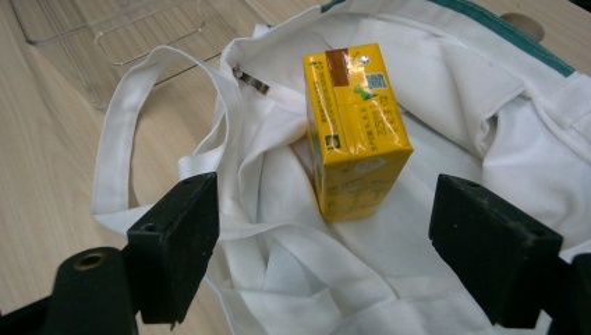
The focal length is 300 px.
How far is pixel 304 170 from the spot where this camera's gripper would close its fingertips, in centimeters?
10.9

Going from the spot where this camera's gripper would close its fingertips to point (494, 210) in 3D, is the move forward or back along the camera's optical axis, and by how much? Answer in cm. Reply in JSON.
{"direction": "back", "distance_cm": 3.8}

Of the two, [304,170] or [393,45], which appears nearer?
[304,170]

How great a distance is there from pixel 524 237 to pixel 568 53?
0.350 m

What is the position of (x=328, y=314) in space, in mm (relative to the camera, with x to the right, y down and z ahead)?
(18, 76, 157)

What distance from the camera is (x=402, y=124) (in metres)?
0.135

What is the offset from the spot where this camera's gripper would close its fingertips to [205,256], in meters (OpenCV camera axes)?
(-0.035, 0.017, -0.025)

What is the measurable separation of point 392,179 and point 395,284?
5.9 cm

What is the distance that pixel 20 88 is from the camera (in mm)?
282

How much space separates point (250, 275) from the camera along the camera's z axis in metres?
0.189

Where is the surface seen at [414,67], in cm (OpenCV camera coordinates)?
(9.7, -8.1, 24.3)

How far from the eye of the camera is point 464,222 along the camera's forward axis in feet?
0.272

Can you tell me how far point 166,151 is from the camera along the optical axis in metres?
0.253

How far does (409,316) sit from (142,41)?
33.5 centimetres

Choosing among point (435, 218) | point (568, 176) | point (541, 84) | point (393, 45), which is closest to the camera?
point (435, 218)

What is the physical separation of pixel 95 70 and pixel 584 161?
39.7 cm

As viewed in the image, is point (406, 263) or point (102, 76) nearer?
point (406, 263)

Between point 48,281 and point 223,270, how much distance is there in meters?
0.124

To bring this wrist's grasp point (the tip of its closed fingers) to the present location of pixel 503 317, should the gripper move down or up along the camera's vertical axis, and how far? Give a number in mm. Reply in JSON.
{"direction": "down", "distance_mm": 26}

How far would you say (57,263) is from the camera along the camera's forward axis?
0.212 meters

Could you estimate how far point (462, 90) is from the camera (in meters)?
0.218

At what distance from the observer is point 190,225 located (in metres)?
0.076

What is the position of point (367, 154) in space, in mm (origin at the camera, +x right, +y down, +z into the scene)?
(31, -6, 131)

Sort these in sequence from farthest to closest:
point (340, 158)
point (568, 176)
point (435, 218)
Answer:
point (568, 176) > point (340, 158) > point (435, 218)

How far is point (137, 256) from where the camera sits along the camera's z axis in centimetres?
6.5

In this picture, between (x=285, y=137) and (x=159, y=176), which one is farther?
(x=159, y=176)

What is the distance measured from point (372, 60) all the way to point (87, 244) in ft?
0.751
